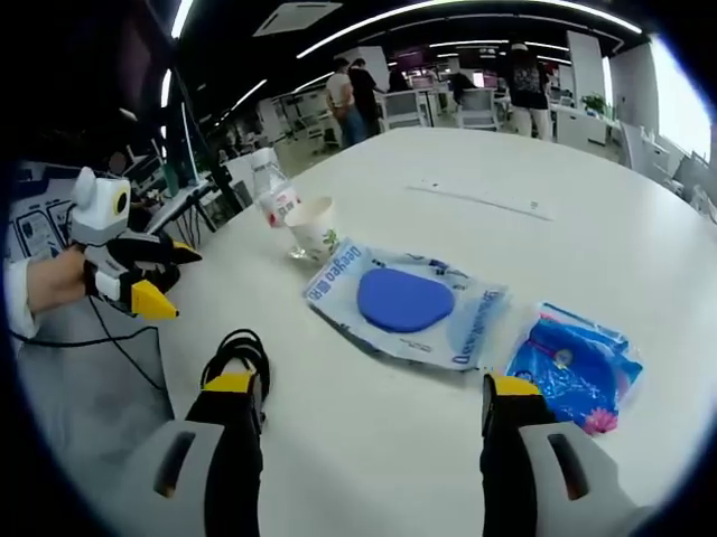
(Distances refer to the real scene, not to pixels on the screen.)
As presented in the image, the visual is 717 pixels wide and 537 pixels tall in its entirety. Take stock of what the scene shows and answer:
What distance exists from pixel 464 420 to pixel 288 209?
0.32m

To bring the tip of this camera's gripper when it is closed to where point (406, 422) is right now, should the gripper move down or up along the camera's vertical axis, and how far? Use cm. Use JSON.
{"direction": "down", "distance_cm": 6.7}

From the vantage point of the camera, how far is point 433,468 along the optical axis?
12.9 centimetres

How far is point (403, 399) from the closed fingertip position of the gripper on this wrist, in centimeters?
7.5

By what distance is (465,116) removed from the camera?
201.9 cm

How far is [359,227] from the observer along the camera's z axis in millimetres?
388

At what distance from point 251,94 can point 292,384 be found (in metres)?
6.16

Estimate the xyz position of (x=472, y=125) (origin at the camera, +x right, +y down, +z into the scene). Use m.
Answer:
(1.141, -1.637, 2.085)

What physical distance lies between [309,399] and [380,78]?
560.2 cm

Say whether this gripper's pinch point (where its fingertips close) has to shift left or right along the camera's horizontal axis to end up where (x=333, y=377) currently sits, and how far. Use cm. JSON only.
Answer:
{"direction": "left", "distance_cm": 4.6}

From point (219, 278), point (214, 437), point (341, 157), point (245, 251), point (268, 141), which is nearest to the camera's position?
point (214, 437)

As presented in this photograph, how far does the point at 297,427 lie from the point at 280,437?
0.02m

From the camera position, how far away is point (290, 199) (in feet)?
1.01

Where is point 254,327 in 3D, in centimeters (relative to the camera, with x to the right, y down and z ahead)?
(-15.1, 7.2, 28.0)

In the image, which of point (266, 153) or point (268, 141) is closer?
point (266, 153)

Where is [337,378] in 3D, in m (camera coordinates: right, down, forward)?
(-0.030, 0.100, 0.207)

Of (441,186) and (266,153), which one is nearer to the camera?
(266,153)

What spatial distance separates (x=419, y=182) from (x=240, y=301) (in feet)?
1.34

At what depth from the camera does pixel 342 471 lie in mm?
140

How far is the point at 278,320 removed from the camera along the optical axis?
279 mm

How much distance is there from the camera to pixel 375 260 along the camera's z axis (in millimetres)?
300

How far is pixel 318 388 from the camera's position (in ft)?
0.67

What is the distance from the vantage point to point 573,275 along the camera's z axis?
0.694ft

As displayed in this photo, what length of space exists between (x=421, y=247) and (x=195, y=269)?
1.679 ft

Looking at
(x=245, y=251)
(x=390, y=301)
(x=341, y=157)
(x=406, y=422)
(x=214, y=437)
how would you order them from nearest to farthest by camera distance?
(x=214, y=437) → (x=406, y=422) → (x=390, y=301) → (x=245, y=251) → (x=341, y=157)

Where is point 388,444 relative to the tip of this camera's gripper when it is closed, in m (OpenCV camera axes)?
(0.004, 0.082, 0.025)
